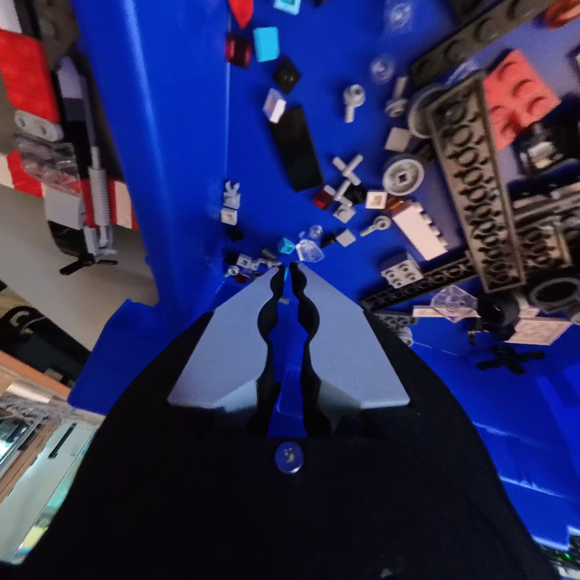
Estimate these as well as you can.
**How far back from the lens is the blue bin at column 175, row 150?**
0.083 m.

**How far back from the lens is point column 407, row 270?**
0.132 m.

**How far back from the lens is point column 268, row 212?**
0.135 m.

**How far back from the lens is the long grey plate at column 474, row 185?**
0.093 m.

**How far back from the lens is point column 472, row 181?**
0.093 m.

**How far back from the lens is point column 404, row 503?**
0.045 m.

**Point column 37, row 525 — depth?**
3.698 m.

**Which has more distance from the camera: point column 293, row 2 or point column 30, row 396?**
Point column 30, row 396.

